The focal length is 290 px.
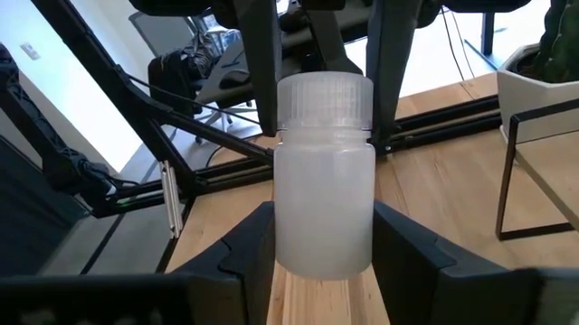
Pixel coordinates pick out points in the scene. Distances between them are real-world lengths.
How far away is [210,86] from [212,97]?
8.4 centimetres

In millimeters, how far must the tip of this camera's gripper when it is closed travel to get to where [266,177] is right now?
494

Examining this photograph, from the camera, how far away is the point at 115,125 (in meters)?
2.90

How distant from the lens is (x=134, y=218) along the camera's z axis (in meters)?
2.11

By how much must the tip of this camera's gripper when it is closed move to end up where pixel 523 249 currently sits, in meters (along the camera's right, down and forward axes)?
(0.256, 0.084, 0.231)

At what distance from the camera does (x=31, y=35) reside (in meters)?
2.35

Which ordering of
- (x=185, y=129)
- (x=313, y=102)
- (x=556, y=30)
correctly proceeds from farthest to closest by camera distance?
(x=185, y=129)
(x=556, y=30)
(x=313, y=102)

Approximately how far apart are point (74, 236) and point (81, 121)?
1040 millimetres

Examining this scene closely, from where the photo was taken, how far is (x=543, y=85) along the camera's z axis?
1.090 feet

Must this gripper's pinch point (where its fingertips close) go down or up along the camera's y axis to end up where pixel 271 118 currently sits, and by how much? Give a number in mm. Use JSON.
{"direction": "up", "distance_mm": 34}

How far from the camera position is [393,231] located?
79mm

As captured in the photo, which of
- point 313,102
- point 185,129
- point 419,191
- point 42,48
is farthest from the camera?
point 42,48

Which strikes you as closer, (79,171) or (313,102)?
(313,102)

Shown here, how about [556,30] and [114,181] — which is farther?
[114,181]

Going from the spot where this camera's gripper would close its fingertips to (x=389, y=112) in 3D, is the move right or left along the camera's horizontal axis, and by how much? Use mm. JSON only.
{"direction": "right", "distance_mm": 22}

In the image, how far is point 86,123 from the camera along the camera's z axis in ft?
8.62

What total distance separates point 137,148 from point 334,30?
124.39 inches

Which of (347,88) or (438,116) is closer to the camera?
(347,88)

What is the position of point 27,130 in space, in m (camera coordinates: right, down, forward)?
(-0.570, -0.068, 0.619)

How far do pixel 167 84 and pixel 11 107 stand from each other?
1.60 m

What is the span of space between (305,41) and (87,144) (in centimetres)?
264.5

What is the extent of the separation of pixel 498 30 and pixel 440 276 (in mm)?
3108

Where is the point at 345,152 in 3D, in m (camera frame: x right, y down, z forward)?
(0.015, -0.003, 0.087)

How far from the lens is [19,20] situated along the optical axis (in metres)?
2.30

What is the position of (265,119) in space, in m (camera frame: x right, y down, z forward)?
(-0.011, -0.016, 0.107)

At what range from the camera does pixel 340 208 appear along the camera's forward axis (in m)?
0.09

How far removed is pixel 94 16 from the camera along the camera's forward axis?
2.98 meters
